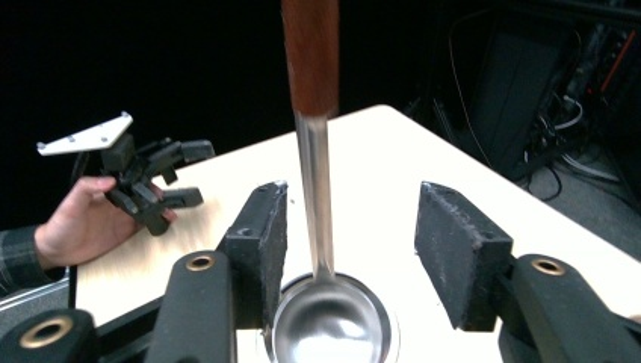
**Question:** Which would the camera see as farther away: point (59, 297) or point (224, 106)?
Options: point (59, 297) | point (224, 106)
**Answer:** point (59, 297)

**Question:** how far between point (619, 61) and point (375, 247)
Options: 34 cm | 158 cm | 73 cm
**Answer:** 158 cm

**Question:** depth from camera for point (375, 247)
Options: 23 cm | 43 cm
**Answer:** 43 cm

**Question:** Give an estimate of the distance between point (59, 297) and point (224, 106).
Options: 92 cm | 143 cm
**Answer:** 92 cm

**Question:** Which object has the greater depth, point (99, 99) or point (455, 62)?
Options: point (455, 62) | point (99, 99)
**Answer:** point (455, 62)

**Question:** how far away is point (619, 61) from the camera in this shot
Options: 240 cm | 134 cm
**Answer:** 134 cm

